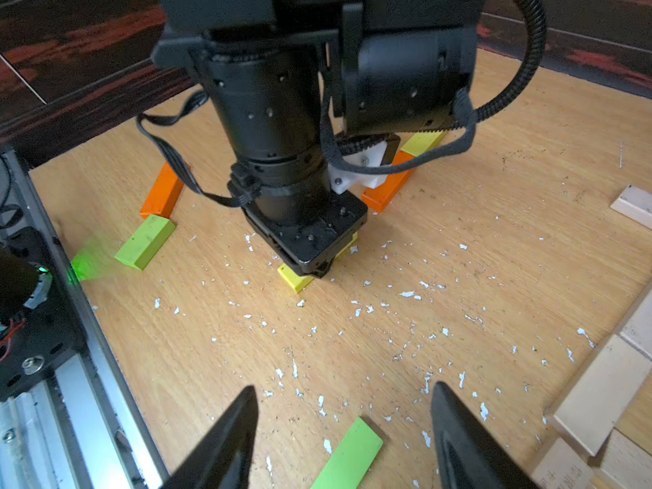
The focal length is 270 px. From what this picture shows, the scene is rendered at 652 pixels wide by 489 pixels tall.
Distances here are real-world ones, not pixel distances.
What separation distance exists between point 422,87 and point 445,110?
19 millimetres

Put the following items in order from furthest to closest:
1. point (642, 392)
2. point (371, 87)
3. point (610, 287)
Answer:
point (610, 287)
point (642, 392)
point (371, 87)

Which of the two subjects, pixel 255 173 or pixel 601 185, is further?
pixel 601 185

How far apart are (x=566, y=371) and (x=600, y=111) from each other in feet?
1.230

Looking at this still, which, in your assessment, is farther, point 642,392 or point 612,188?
point 612,188

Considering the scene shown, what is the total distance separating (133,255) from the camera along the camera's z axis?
0.315m

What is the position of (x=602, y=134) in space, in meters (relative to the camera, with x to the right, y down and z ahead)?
(0.375, -0.139, 0.352)

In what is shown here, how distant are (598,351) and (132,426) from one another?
0.388 meters

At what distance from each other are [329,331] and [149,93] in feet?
1.909

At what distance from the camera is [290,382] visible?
9.42 inches

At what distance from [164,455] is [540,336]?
32.7cm

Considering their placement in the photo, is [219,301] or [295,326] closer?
[295,326]

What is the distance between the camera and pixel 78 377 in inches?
10.33

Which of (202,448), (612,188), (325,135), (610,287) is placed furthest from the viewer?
(612,188)

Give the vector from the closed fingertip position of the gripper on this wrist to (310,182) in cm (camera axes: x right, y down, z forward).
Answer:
(-1.5, -8.7, 8.2)

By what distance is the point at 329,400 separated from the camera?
0.228 m

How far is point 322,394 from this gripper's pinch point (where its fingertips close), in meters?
0.152

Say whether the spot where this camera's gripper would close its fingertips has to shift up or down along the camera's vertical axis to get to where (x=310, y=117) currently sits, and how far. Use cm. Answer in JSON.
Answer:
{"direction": "up", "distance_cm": 11.5}

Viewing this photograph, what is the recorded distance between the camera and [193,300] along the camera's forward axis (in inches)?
11.50

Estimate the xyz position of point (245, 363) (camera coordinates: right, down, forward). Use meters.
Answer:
(-0.073, 0.100, 0.252)

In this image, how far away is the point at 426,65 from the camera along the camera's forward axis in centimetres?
12.4

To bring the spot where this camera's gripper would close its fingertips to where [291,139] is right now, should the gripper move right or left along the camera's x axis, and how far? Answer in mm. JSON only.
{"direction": "left", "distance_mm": 24}

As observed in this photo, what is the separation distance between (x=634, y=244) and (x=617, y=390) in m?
0.158

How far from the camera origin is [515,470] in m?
0.059

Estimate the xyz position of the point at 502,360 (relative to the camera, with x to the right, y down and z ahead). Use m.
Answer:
(0.151, 0.092, 0.227)

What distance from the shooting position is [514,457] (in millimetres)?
194

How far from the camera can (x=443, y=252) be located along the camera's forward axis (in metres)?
0.287
